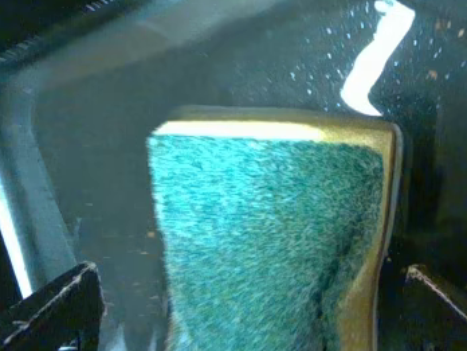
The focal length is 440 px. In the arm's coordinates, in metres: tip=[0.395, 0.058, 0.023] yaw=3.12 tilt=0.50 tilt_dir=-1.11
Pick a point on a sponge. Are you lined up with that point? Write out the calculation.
Sponge: at (267, 223)
Going straight down, the gripper lands at: (252, 284)
Offset right in the picture: about 0.004 m
Offset up in the picture: about 0.014 m
Picture right, in the arm's axes = (cos(yaw), sin(yaw)) = (cos(3.12), sin(3.12)) = (-1.000, 0.022)
Picture up, in the arm's axes = (-sin(yaw), cos(yaw)) = (-0.022, -1.000)
Move = offset right * picture right + offset up * picture up = 0.004 * (-1.000, 0.022) + 0.014 * (-0.022, -1.000) = (-0.004, -0.014) m
Target = tip + move = (0.395, 0.058) + (-0.004, -0.014) = (0.391, 0.044) m
Length of the move = sqrt((-0.004)^2 + (-0.014)^2) = 0.015 m
Lined up (within 0.02 m)? 0.015 < 0.02, so yes
